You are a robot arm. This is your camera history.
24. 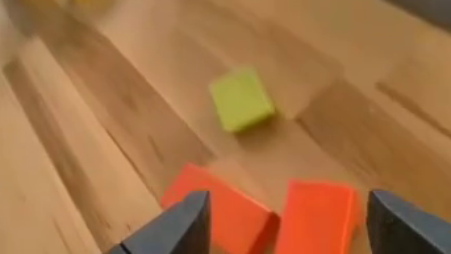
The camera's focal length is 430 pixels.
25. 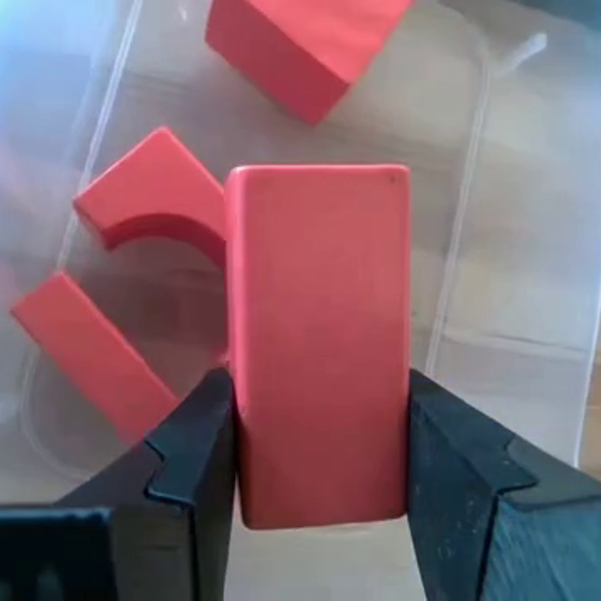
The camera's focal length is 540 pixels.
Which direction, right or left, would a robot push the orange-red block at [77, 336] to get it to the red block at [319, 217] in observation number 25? Right.
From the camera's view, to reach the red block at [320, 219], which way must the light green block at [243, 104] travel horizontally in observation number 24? Right.
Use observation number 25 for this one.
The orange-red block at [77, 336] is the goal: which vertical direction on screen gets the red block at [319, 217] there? Down.
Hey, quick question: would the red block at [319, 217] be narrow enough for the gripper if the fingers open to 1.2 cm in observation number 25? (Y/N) N.
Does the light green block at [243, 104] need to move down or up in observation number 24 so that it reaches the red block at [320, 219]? Down.
